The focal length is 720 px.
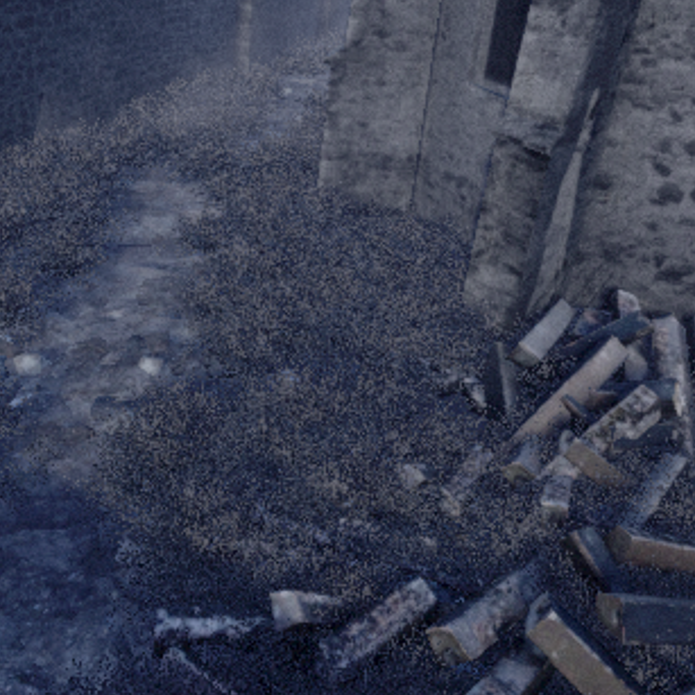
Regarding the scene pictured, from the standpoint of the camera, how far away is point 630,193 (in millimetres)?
7429

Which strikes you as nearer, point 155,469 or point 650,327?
point 155,469

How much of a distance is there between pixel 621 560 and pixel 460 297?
3.45 metres

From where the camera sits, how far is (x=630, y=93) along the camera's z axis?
6.94 metres

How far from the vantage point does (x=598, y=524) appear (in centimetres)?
516

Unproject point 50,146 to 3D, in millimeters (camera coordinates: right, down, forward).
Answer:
(-4521, -3099, 10604)

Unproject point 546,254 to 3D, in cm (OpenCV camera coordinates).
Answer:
(199, -97, 723)

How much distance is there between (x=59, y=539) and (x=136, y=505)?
1.68ft

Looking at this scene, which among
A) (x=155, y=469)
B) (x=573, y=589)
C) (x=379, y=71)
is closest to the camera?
(x=573, y=589)

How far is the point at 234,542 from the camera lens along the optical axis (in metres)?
4.57

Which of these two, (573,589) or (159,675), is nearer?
(159,675)

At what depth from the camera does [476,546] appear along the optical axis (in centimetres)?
467

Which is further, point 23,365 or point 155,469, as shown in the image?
point 23,365

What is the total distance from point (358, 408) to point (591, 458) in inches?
70.0

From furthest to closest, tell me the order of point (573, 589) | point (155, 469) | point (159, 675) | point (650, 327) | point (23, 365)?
1. point (650, 327)
2. point (23, 365)
3. point (155, 469)
4. point (573, 589)
5. point (159, 675)

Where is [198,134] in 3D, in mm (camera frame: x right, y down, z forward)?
(-2594, -3723, 12097)

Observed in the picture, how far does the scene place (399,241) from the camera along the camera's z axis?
9070 mm

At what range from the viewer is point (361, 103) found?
9.54 meters

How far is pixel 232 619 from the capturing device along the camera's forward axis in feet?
14.4

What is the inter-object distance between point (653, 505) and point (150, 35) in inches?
480

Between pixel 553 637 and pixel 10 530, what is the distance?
3414 mm

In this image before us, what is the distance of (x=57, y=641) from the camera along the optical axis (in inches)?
169

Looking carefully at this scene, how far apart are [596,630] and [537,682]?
21.2 inches
